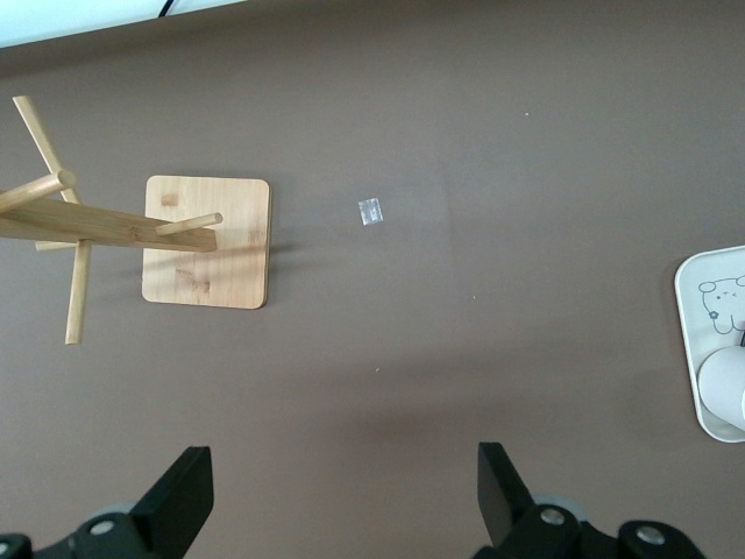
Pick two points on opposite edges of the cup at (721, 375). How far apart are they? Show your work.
True span ≈ 7.8 cm
Edge pixels: (721, 349), (721, 419)
Span in the image = 419 − 349 = 70 px
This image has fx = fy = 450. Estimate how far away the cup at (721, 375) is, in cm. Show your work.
Depth = focal length × true span / span in the image = 450 × 7.8 / 70 = 50.1 cm
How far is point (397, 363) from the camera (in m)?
0.549
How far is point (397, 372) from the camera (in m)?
0.549
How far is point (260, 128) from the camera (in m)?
0.556
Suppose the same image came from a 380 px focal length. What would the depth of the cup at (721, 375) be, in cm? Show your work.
Depth = focal length × true span / span in the image = 380 × 7.8 / 70 = 42.3 cm
